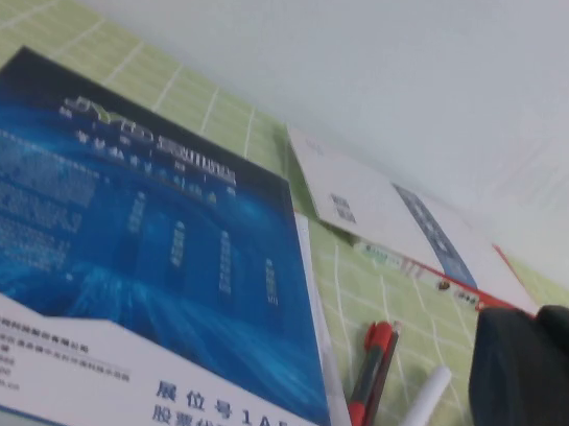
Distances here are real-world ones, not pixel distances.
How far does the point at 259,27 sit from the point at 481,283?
1.201 ft

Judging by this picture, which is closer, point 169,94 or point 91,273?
point 91,273

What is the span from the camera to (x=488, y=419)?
0.351 ft

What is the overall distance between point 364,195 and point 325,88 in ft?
0.510

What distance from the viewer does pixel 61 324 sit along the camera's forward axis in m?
0.250

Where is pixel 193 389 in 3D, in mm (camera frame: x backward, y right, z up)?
(-259, -37, -73)

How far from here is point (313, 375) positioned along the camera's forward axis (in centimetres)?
30.9

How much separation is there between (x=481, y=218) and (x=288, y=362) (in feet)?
1.887

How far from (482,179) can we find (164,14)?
0.430 m

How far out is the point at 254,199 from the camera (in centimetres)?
43.1

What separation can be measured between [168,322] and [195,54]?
0.507 meters

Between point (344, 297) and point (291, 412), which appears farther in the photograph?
point (344, 297)

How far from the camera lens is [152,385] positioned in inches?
9.84

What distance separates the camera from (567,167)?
78.2 cm

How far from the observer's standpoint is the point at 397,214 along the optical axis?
672mm

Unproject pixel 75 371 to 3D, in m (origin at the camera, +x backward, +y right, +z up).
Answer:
(-0.236, -0.077, -0.059)

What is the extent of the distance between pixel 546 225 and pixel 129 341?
68.9cm

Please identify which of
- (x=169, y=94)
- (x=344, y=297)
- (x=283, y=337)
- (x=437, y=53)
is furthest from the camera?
(x=437, y=53)

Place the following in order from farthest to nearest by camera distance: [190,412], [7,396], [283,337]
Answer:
[283,337] → [190,412] → [7,396]

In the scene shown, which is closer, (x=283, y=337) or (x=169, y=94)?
(x=283, y=337)

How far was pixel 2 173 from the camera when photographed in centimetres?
30.5

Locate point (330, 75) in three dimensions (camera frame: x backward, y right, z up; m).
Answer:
(-0.735, 0.053, 0.159)

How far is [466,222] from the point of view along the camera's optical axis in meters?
0.800
